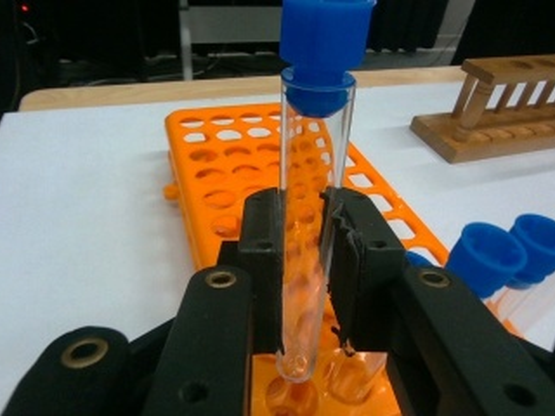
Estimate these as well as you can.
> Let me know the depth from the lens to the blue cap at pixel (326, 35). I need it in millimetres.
About 57 mm.
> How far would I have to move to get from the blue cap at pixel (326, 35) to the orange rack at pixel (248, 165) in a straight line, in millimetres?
Looks like 185 mm.
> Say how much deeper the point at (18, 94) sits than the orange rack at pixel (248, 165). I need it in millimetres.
993 mm farther.
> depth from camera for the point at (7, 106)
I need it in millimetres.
The point at (7, 106) sits about 1230 mm away.
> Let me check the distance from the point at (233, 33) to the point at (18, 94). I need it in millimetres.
About 897 mm.
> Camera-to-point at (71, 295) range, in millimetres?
The point at (71, 295) sits about 211 mm away.
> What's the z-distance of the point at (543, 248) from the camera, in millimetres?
The point at (543, 248) sits about 103 mm away.
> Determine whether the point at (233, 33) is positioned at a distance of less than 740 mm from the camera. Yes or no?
No.
